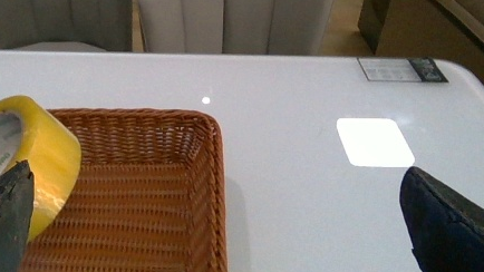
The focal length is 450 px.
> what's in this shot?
A white table holds a brown woven basket with a rounded yellow and white object at its left edge, plus a blank white square and a small printed label, with dark gripper parts at both sides.
> I need to line up with the tape @ (x=41, y=153). How far sideways? (Unit: cm) Format: JSON Use signs: + is right.
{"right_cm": -11.3}
> Moving forward 30cm along where it's aimed, does the hand stay short of the tape @ (x=41, y=153)? Format: JSON
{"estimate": false}
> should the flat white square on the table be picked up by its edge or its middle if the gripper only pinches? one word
Edge
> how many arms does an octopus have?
An octopus has eight arms.
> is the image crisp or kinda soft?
It's a bit soft and low-res, but the main shapes are easy to make out.
